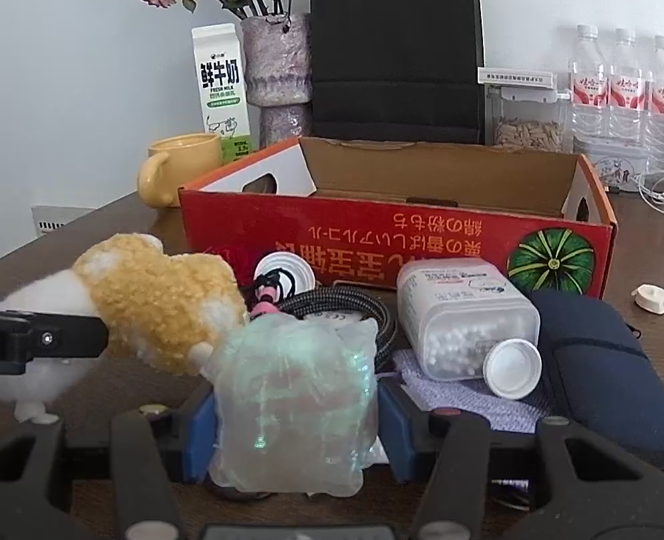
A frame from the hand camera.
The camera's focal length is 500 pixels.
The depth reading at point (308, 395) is 117 mm.
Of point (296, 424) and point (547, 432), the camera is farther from point (296, 424).
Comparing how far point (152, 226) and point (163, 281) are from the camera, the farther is point (152, 226).
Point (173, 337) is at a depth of 198 mm.
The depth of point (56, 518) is 52 mm.
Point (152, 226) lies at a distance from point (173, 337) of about 370 mm.
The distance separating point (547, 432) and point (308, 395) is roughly 57 mm.
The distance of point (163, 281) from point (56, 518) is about 162 mm.
